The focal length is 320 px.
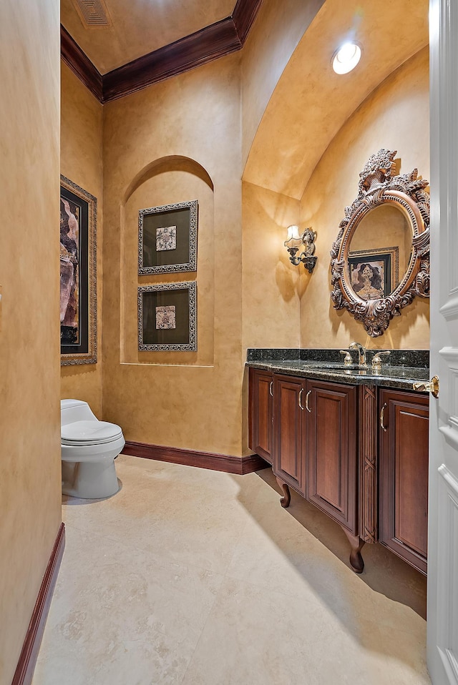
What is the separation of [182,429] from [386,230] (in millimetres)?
2199

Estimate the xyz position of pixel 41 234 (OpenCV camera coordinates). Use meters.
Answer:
(-0.75, -0.43, 1.28)

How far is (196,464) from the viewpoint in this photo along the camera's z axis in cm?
272

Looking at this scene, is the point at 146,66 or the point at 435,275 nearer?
the point at 435,275

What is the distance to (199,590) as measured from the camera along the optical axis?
1.34 m

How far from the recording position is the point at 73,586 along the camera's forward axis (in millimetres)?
1353

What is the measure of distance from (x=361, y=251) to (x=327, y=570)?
6.28 ft

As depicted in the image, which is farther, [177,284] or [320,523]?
[177,284]

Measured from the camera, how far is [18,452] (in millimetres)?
974

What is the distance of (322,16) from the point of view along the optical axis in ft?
5.57

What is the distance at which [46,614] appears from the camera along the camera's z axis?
1.18 meters

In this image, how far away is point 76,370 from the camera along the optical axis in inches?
112

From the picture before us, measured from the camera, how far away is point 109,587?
1354mm

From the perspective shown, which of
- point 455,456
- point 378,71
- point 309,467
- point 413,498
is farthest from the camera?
point 378,71

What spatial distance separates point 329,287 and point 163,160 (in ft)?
6.29

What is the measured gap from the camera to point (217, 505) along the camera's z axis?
2070mm

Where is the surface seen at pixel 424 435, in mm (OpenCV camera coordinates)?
(708, 335, 1151)

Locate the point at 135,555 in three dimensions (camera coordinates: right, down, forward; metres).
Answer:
(-0.46, 1.05, 1.56)

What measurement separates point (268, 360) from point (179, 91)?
2.49m

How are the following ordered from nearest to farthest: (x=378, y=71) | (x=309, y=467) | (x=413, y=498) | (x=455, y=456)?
(x=455, y=456) < (x=413, y=498) < (x=309, y=467) < (x=378, y=71)

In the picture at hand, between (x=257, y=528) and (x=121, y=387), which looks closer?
(x=257, y=528)

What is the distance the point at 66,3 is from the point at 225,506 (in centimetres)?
383

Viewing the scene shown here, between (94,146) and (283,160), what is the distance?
6.07 ft
